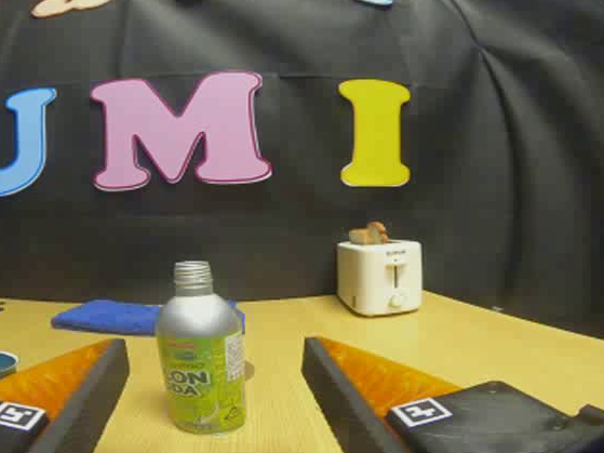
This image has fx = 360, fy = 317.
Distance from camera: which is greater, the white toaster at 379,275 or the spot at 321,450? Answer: the white toaster at 379,275
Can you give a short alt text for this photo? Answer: An open gripper faces a silver and green bottle on a wooden table, with a white toaster and colorful letters behind it.
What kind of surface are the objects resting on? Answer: A light wooden tabletop
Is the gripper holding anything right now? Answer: No, its jaws are open
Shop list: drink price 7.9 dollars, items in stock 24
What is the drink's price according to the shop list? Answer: 7.9 dollars
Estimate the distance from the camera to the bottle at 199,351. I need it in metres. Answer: 0.223 m
